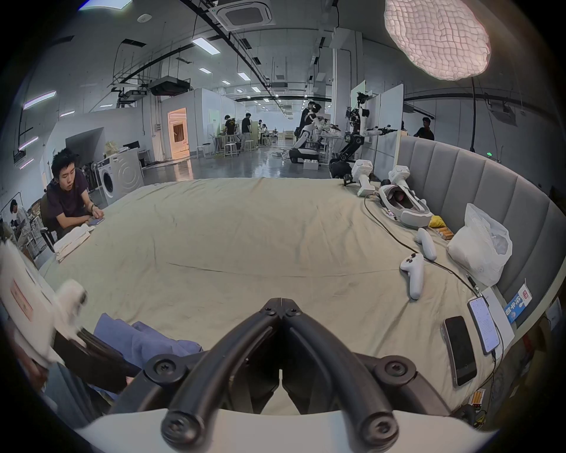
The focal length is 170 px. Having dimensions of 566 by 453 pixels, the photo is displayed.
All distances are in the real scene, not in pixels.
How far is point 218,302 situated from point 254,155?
5.383 metres

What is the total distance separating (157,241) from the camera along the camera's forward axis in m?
0.432

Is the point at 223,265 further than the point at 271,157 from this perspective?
No

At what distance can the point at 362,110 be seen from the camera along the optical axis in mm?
1841

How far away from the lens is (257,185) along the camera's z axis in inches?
34.12

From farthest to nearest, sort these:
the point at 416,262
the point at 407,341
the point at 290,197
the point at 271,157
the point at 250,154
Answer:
1. the point at 250,154
2. the point at 271,157
3. the point at 290,197
4. the point at 416,262
5. the point at 407,341

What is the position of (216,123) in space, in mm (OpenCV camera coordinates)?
(-2812, -4336, 5829)

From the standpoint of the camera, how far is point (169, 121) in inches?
202.75

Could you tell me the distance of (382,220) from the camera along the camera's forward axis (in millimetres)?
567

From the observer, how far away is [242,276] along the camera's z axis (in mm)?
347

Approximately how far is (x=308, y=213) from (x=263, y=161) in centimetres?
400.4

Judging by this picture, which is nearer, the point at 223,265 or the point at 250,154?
the point at 223,265

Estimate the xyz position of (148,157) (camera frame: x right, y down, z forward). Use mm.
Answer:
(-5666, -2933, 5139)

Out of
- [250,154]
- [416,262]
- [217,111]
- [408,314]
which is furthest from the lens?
[217,111]

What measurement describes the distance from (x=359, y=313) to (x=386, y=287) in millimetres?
104

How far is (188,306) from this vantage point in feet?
0.884

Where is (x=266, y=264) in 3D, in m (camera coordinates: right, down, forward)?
(-0.040, 0.087, 0.382)

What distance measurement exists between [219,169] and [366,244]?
390.4cm

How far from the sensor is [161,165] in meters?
5.071

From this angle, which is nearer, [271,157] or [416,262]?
[416,262]

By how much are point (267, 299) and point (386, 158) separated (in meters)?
3.098

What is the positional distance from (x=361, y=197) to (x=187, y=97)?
7.757m

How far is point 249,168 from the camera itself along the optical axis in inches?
139.15
